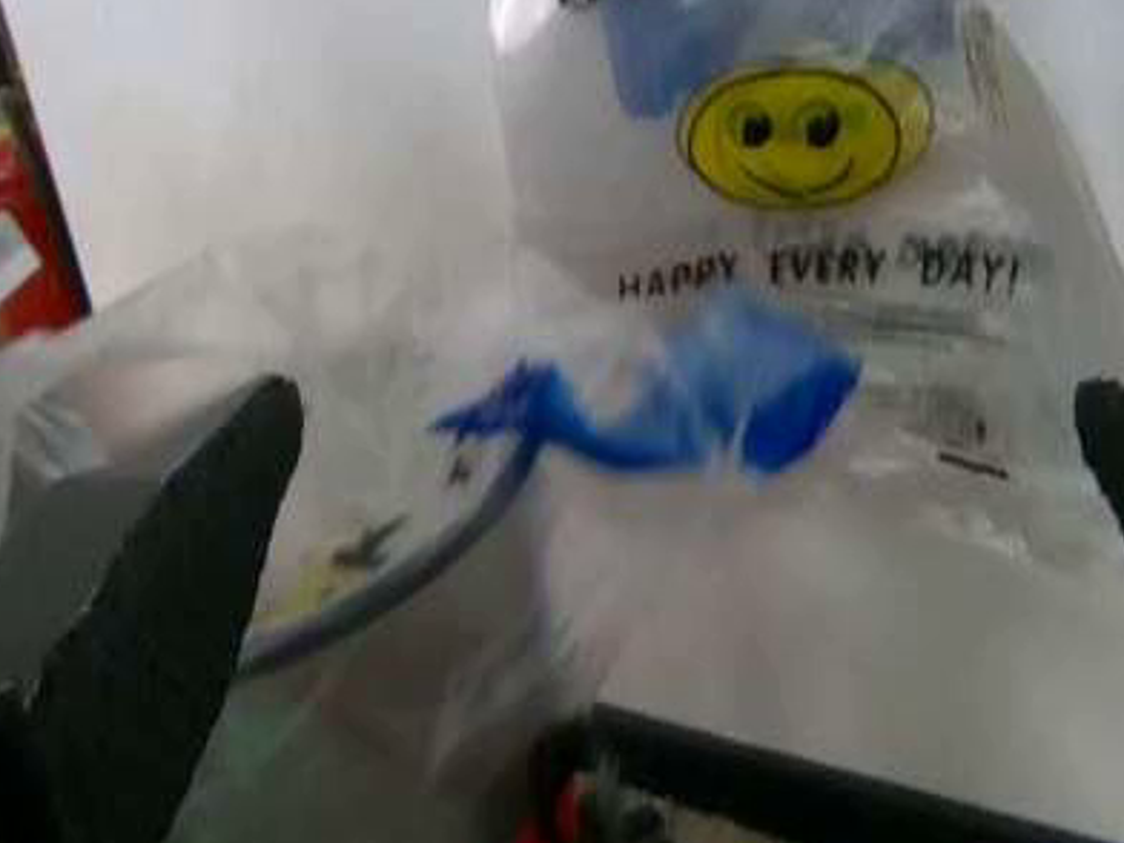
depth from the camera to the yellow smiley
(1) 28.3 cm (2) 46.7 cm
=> 2
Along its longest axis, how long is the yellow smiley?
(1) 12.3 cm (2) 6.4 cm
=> 1
